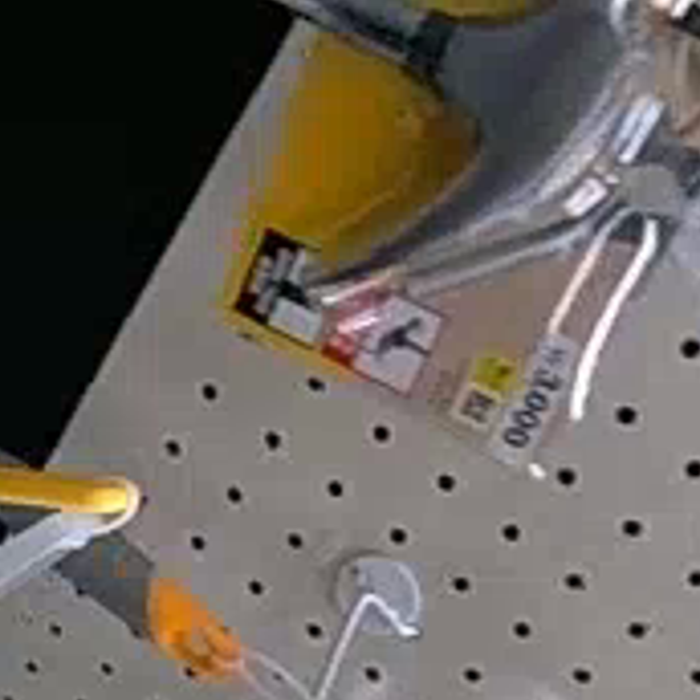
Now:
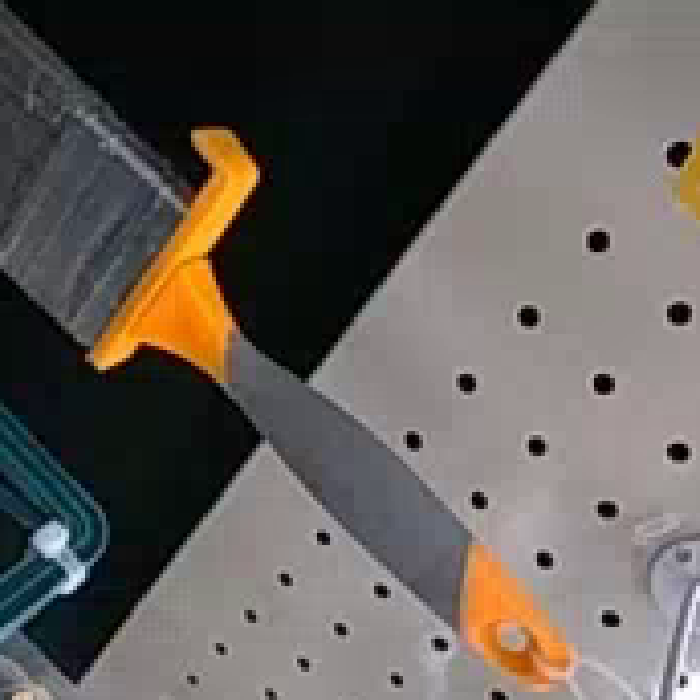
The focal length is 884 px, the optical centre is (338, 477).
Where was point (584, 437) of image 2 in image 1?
[266, 484]
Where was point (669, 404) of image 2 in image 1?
[322, 453]
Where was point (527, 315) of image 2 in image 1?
[208, 391]
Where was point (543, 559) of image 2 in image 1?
[254, 587]
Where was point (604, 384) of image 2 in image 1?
[273, 441]
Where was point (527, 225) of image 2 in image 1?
[197, 323]
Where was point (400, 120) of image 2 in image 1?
[102, 243]
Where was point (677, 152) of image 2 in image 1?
hidden
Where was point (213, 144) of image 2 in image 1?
out of view
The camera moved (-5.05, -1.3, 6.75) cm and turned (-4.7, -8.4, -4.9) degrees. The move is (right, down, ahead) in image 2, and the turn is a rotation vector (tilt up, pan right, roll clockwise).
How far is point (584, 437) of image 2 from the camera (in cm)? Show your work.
In image 1: (266, 484)
Lens distortion: small
With the camera's turn undone = (266, 484) rotated by (4.7, 8.4, 4.9) degrees = (399, 411)
Parallax in x = 399 - 584 = -185 px
Pixels from centre = 399 - 338 = 61 px
Depth = (focal length · move right - pixels from centre · move ahead) / parallax = (884 · (-5.05) - 61 · 6.75) / (-185) = (-4464.2 - 411.75) / (-185) = -4875.95 / (-185) = 26.4 cm
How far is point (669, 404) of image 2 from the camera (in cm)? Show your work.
In image 1: (322, 453)
Lens distortion: small
With the camera's turn undone = (322, 453) rotated by (4.7, 8.4, 4.9) degrees = (458, 384)
Parallax in x = 458 - 669 = -211 px
Pixels from centre = 458 - 338 = 120 px
Depth = (focal length · move right - pixels from centre · move ahead) / parallax = (884 · (-5.05) - 120 · 6.75) / (-211) = (-4464.2 - 810) / (-211) = -5274.2 / (-211) = 25.0 cm
